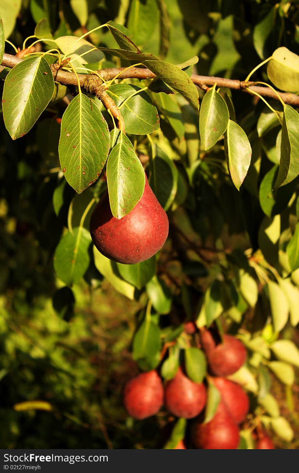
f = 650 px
Which is nearer to the camera, would you say: the cluster of pears at (x=196, y=397) or the green leaf at (x=82, y=143)?
Options: the cluster of pears | the green leaf
the green leaf
Say the depth of the spot at (x=110, y=271).
Options: 74.2 centimeters | 43.4 centimeters
74.2 centimeters
Find the distance between the red pear at (x=130, y=229) and the camera.
Options: 54.2 centimeters | 82.4 centimeters | 125.3 centimeters
54.2 centimeters
Quick one: depth of the spot at (x=286, y=138)?
Options: 56.4 centimeters | 102.9 centimeters
56.4 centimeters
I want to know how far the spot at (x=244, y=290) is from the camera.
Options: 86.7 centimeters | 39.6 centimeters
86.7 centimeters
What distance is there between the red pear at (x=130, y=229) and the cluster of pears at (x=196, y=397)?
Options: 43.8 centimeters | 91.4 centimeters | 190.5 centimeters | 397.3 centimeters
43.8 centimeters
